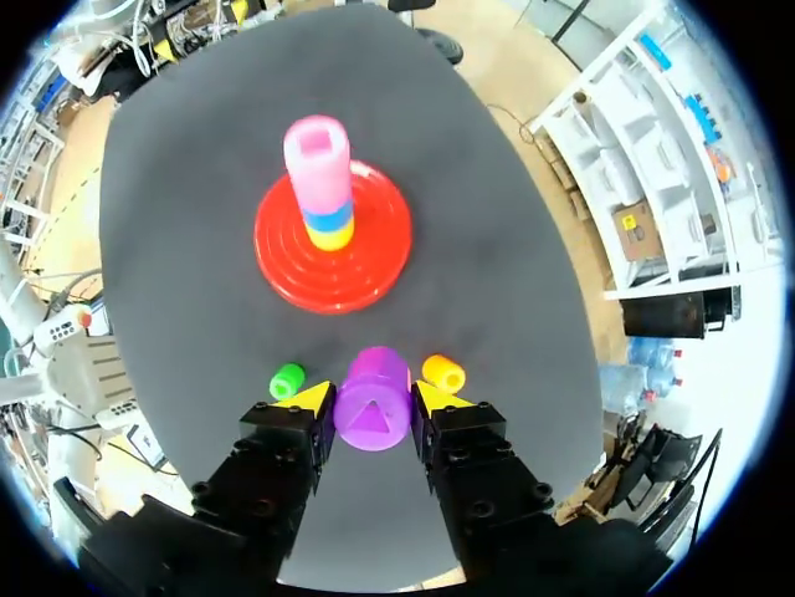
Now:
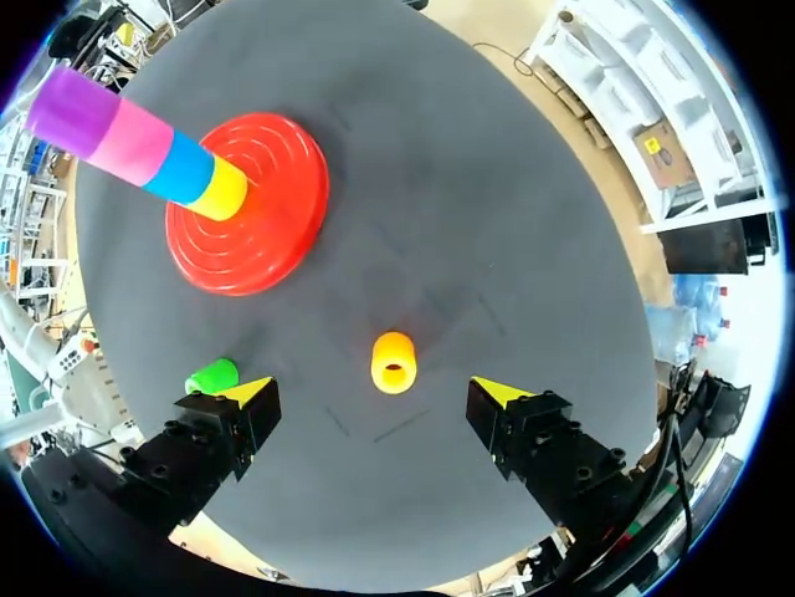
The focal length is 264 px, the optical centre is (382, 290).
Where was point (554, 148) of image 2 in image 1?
[554, 239]
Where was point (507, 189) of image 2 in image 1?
[521, 266]
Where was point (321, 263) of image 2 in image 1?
[397, 297]
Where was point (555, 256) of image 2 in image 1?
[543, 314]
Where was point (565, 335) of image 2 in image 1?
[543, 366]
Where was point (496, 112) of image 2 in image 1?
[523, 208]
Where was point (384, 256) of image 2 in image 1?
[441, 301]
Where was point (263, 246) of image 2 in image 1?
[362, 278]
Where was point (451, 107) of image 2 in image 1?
[496, 199]
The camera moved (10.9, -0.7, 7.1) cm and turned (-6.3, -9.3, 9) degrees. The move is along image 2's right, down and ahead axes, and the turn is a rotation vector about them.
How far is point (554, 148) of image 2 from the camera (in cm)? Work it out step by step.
Same point in image 1: (554, 239)
Lens distortion: too large to triangulate
Depth ≈ 18.9 cm
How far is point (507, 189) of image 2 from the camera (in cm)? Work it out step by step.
Same point in image 1: (521, 266)
Lens distortion: too large to triangulate
Depth ≈ 19.4 cm
